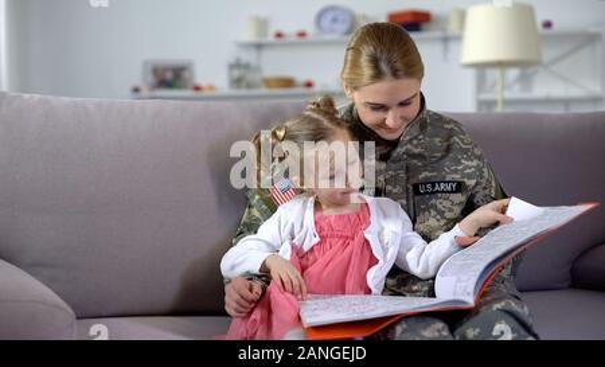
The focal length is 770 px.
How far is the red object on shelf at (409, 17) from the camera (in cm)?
434.4
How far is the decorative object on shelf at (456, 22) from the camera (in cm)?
432.8
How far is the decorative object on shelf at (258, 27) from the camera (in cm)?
448.8
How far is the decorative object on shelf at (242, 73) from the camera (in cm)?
451.2
